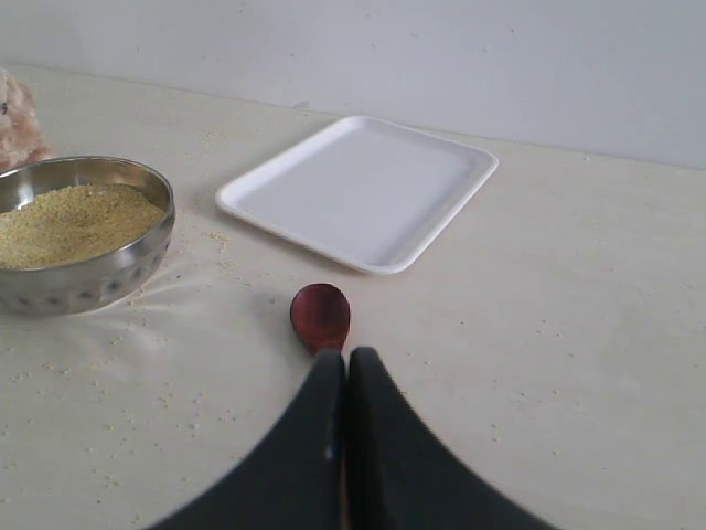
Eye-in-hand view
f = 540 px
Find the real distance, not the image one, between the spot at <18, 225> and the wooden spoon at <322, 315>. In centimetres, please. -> 22.2cm
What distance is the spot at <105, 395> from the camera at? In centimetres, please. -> 32.3cm
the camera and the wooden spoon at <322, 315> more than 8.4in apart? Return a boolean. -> True
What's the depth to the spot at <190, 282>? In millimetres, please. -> 412mm
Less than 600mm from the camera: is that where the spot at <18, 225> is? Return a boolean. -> True
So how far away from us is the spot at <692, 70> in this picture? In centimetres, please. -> 56.3cm
